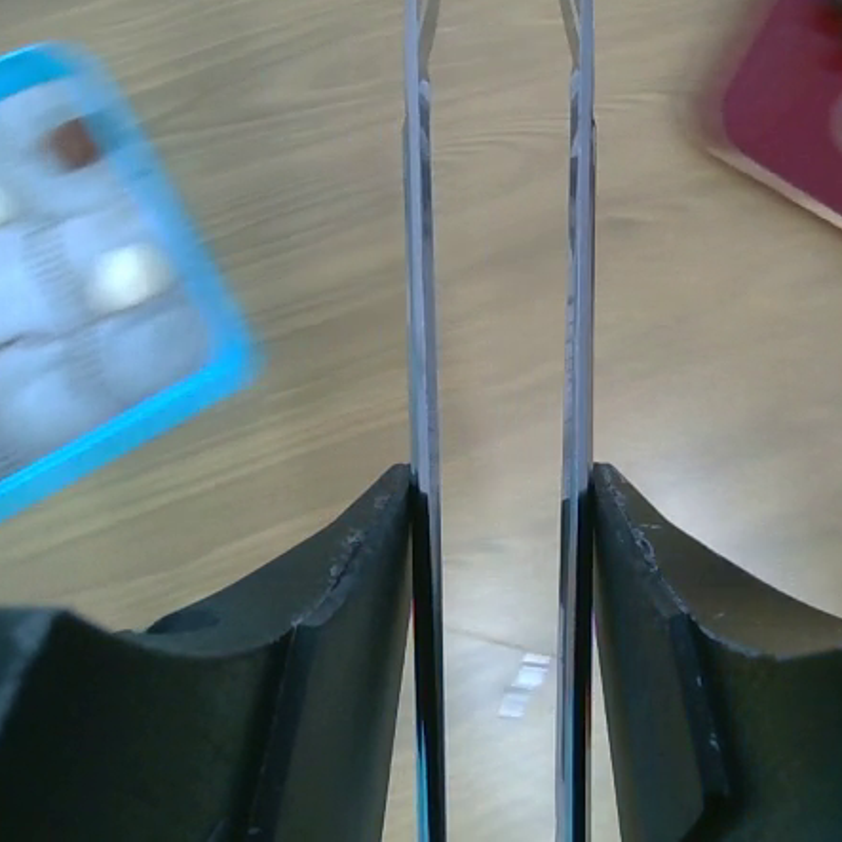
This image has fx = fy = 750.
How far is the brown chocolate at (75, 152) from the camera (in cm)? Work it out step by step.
Physical size ≈ 2.3 cm
Edges: (60, 127), (84, 166)
Size in pixels = √((84 - 60)² + (166 - 127)²) = 46 px
Depth = focal length · physical size / size in pixels = 750 · 2.3 / 46 = 37.5 cm
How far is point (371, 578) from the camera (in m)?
0.099
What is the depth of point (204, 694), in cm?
4.7
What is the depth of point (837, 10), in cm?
46.7
